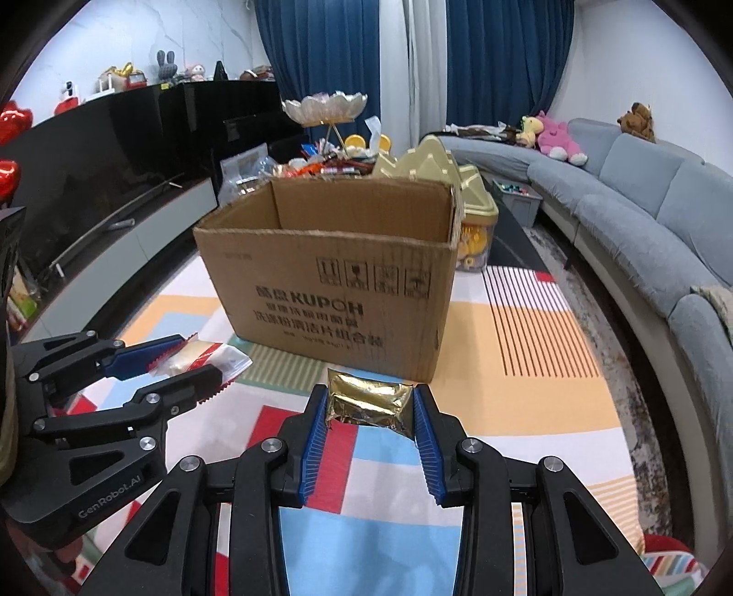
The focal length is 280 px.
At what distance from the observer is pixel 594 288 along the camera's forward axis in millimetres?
1014

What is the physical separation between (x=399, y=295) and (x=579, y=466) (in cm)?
23.0

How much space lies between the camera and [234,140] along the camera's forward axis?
4.478ft

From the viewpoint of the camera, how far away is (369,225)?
32.6cm

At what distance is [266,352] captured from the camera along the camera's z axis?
0.999 ft

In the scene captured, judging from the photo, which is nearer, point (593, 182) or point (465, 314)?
point (465, 314)

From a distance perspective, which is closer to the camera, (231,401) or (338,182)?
(231,401)

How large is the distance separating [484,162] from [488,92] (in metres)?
1.072

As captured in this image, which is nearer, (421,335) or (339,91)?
(421,335)

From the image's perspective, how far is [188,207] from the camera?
127.9 cm

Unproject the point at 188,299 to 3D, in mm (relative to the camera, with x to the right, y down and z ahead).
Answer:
(-299, -27, 394)

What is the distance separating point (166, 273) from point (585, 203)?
2.076 meters

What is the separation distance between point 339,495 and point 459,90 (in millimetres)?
2810

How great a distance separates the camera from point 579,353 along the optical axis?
279mm

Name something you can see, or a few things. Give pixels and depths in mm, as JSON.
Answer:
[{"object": "open cardboard box", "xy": [338, 294], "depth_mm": 215}, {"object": "colourful patchwork rug", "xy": [540, 404], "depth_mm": 237}]

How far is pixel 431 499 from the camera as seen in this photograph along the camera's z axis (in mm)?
182

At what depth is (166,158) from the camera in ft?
4.076

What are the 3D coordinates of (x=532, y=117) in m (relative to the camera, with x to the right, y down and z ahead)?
(1.404, -1.721, 1.702)
